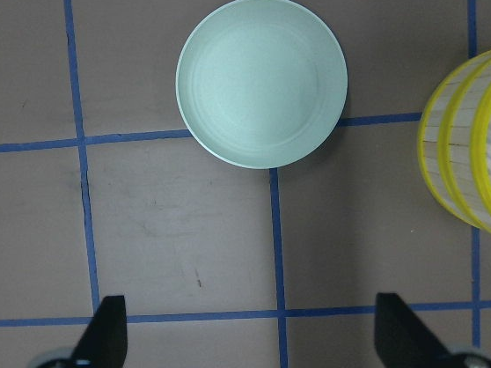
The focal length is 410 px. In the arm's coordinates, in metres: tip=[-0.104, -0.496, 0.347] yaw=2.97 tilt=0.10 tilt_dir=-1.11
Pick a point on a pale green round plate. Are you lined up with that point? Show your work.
Pale green round plate: pixel (261, 69)
Going straight down, the gripper lands at: (245, 194)
Gap right in the picture ~ 0.023 m
Gap up in the picture ~ 0.154 m
Picture right, in the arm's axes = (cos(yaw), sin(yaw)) = (cos(2.97), sin(2.97)) = (-0.985, 0.171)
Picture up, in the arm's axes = (-sin(yaw), cos(yaw)) = (-0.171, -0.985)
Move = gap right * picture right + gap up * picture up = 0.023 * (-0.985, 0.171) + 0.154 * (-0.171, -0.985) = (-0.049, -0.148) m
Goal = tip + move = (-0.104, -0.496) + (-0.049, -0.148) = (-0.153, -0.644) m
Distance to move = sqrt((-0.049)**2 + (-0.148)**2) = 0.156 m
Lined up (within 0.02 m)? 0.156 >= 0.02, so no
